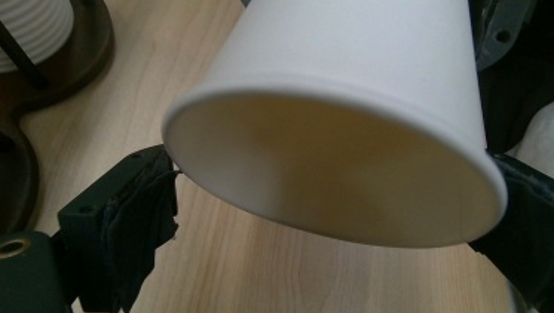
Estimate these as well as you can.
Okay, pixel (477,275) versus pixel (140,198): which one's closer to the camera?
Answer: Pixel (140,198)
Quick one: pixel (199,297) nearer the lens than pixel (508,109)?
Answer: Yes
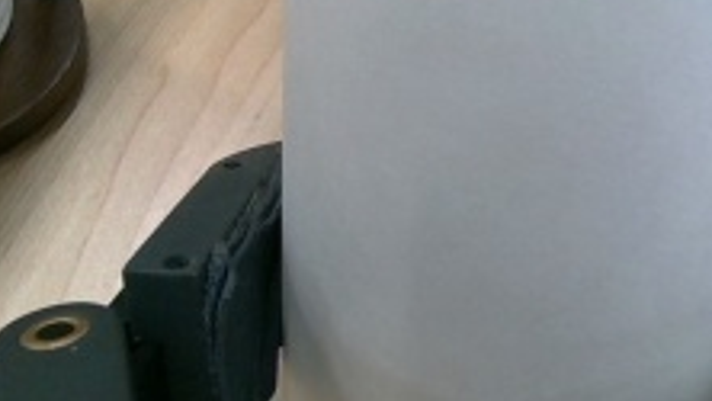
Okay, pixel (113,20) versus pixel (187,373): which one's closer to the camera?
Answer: Pixel (187,373)
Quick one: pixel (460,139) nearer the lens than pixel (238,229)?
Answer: Yes
